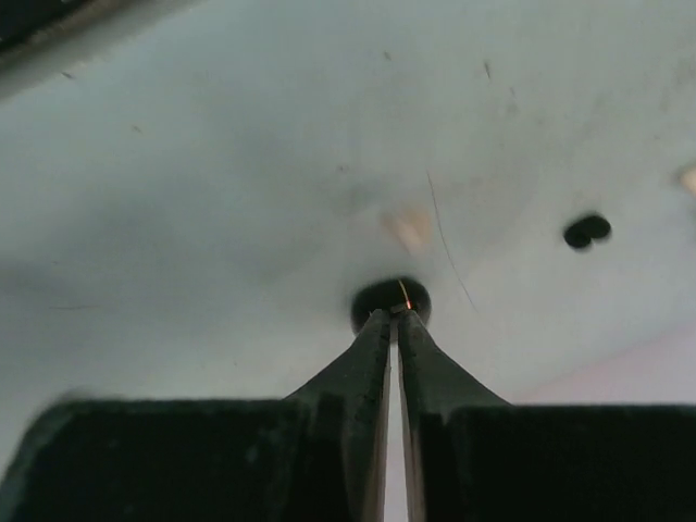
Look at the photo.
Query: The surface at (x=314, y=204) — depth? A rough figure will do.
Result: 18 cm
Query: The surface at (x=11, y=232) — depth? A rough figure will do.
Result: 15 cm
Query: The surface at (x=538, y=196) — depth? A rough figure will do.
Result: 22 cm
